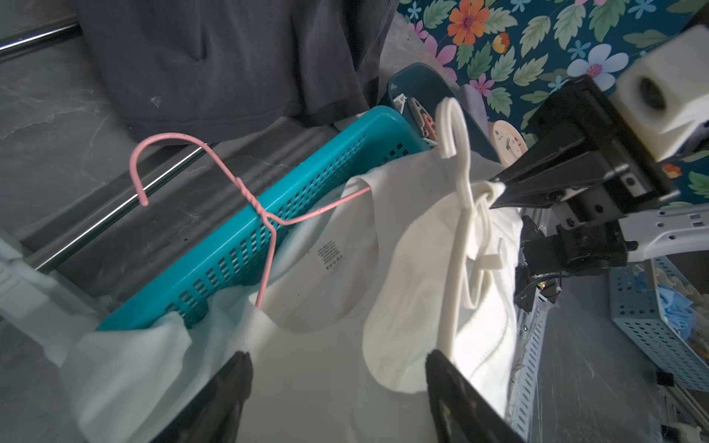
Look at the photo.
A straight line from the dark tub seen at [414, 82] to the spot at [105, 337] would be 52.1 cm long.
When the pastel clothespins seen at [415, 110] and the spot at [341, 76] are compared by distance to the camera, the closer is the spot at [341, 76].
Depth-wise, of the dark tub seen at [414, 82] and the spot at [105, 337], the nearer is the spot at [105, 337].
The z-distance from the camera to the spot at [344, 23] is 32.2 cm.
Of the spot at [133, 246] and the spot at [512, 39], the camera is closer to the spot at [133, 246].
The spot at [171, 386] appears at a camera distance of 14.4 cm.
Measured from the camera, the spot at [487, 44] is 59.9 cm away.
